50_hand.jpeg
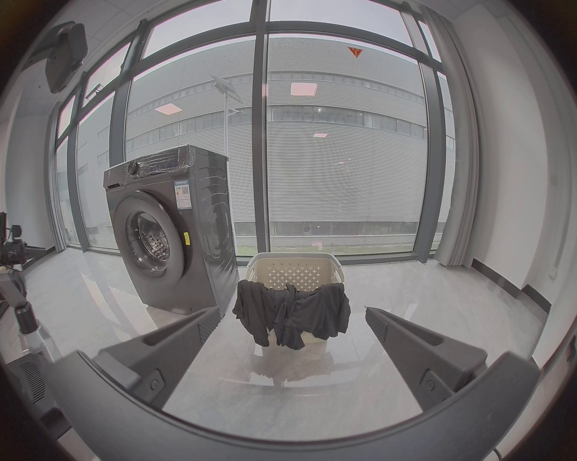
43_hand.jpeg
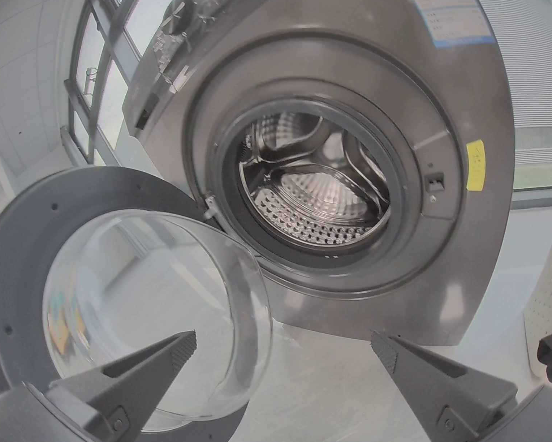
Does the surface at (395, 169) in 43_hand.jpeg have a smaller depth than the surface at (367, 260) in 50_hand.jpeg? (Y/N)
Y
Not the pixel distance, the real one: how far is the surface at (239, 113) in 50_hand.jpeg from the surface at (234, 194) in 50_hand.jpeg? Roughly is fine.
roughly 616 mm
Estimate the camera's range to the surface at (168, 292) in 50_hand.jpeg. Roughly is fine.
roughly 650 mm
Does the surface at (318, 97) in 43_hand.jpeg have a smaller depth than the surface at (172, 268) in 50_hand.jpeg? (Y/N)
Y
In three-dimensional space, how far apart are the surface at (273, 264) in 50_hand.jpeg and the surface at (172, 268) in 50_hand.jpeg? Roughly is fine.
roughly 464 mm
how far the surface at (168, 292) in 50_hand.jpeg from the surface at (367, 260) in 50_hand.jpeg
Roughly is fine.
roughly 1438 mm
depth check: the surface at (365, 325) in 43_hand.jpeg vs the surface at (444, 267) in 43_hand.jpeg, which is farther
the surface at (365, 325) in 43_hand.jpeg
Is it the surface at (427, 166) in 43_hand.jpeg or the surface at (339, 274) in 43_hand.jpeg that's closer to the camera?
the surface at (427, 166) in 43_hand.jpeg
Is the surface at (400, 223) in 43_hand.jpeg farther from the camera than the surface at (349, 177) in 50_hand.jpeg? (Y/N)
N
